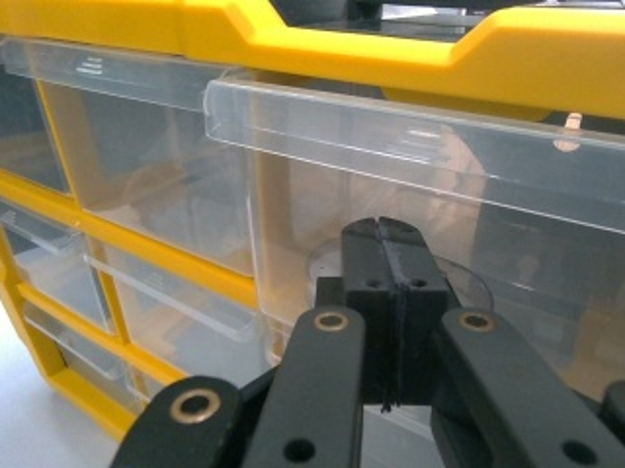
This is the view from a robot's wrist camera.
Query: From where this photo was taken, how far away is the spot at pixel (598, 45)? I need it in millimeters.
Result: Depth: 70 mm.
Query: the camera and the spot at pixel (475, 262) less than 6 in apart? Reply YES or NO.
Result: YES
